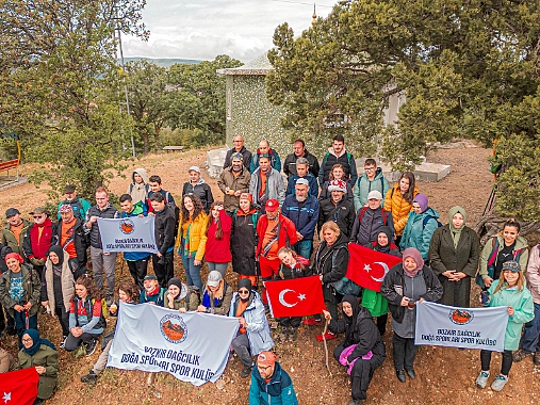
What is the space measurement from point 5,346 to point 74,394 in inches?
75.3

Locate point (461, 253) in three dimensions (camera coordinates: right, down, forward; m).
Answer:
(2.79, 0.74, 6.30)

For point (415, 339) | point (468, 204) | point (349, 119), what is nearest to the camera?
point (415, 339)

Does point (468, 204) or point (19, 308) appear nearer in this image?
point (19, 308)

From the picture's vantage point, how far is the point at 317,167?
29.0 ft

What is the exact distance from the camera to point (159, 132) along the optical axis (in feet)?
120

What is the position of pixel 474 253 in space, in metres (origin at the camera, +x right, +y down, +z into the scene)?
(2.98, 0.74, 6.32)

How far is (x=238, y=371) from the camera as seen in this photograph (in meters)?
6.73

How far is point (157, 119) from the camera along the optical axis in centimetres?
3381

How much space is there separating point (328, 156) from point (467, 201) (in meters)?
6.49

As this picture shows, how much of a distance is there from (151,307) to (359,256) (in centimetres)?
330

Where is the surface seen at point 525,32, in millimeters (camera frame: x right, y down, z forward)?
(4175, -2782, 7121)

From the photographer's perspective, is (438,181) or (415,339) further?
(438,181)

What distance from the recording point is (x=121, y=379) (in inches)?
266

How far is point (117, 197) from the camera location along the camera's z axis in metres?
10.6

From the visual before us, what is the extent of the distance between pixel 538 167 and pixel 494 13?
2740mm

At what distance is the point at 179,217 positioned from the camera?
7334mm

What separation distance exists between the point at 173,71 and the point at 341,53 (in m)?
26.7

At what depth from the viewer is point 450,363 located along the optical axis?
699 centimetres

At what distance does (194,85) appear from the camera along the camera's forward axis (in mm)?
31401

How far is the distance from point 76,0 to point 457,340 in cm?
1172

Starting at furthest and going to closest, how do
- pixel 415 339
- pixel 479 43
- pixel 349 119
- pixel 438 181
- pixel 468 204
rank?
pixel 438 181
pixel 468 204
pixel 349 119
pixel 479 43
pixel 415 339

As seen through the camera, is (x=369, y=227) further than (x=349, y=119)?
No
